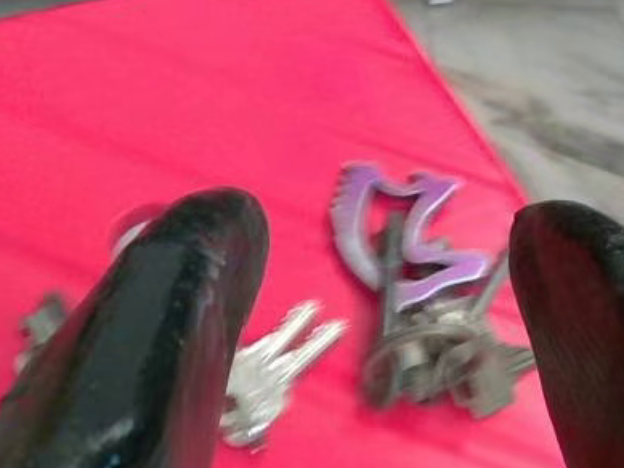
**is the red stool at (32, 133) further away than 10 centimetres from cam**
yes

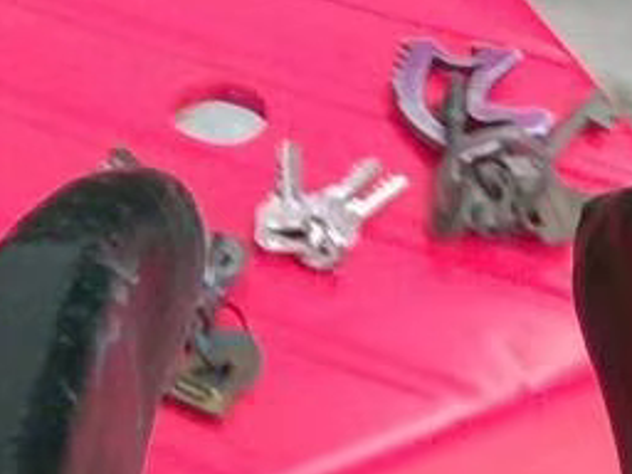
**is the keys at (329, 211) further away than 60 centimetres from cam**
no

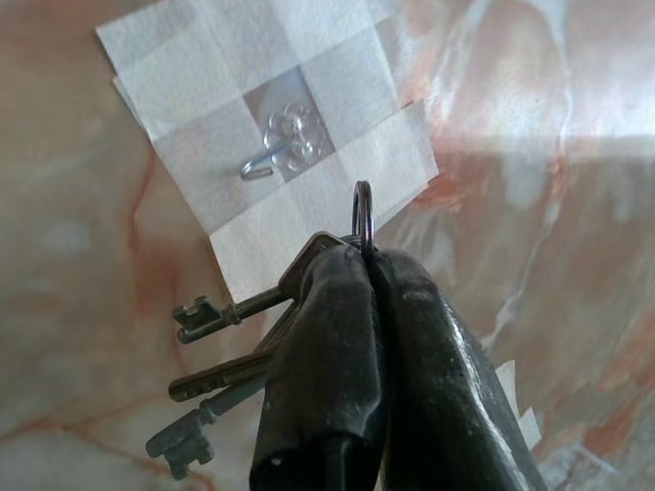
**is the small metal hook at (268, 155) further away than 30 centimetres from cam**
no

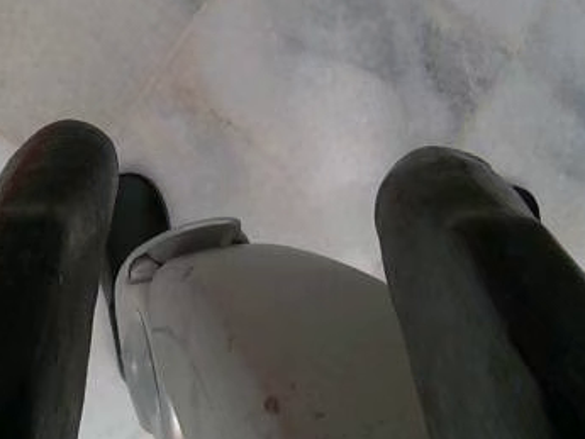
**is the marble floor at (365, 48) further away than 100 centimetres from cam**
no

